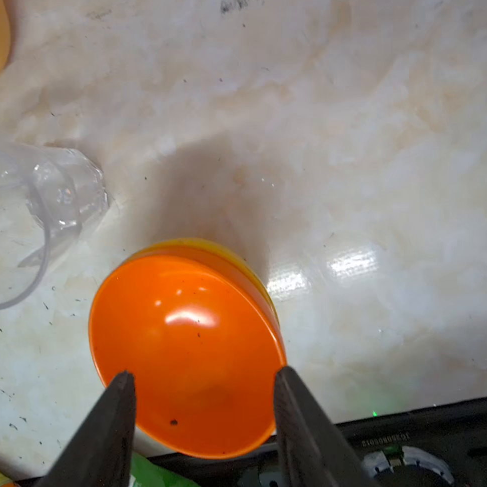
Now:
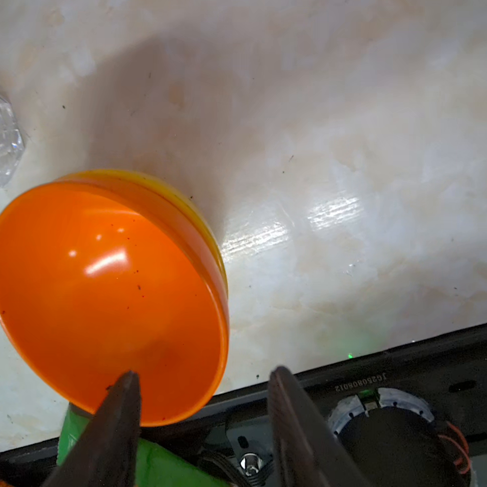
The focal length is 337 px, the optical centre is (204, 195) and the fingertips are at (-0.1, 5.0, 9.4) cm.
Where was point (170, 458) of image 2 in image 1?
out of view
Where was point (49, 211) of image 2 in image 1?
[146, 273]
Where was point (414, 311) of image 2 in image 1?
[435, 377]
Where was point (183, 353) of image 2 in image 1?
[239, 397]
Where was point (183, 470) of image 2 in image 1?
out of view
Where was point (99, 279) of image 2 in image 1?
[175, 327]
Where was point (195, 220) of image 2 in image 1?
[258, 284]
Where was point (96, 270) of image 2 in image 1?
[173, 320]
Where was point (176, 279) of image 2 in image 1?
[239, 331]
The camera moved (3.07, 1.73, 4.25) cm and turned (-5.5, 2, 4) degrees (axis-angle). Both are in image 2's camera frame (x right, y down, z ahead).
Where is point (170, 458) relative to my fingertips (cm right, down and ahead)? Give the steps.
In image 1: out of view, so can't triangulate
Depth ≈ 24.0 cm
Right of the camera ≈ -2.3 cm
Down from the camera ≈ 17.6 cm
Offset = (right, down, depth) - fingertips = (-2.3, 17.6, 24.0) - (-0.1, 5.0, 9.4) = (-2.2, 12.6, 14.6) cm
Between the fingers? no
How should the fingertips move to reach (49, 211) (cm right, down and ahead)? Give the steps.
In image 1: (146, 273)
Lens distortion: small
Corrected for the turn = (146, 273) rotated by (5.5, -2, -4) degrees = (139, 244)
Parallax in x = 139 - 49 = 90 px
Pixels from centre = 139 - 204 = -65 px
Depth = (focal length · move right - pixels from centre · move ahead) / parallax = (337 · 3.07 - (-65) · 4.25) / 90 = (1034.59 - (-276.25)) / 90 = 1310.84 / 90 = 14.6 cm
Right of the camera = (x - centre x) · depth / focal length = (49 - 204) · 14.6 / 337 = -6.7 cm
Down from the camera = (y - centre y) · depth / focal length = (211 - 195) · 14.6 / 337 = 0.7 cm
Offset = (right, down, depth) - fingertips = (-6.7, 0.7, 14.6) - (-0.1, 5.0, 9.4) = (-6.6, -4.3, 5.2) cm
Between the fingers? no
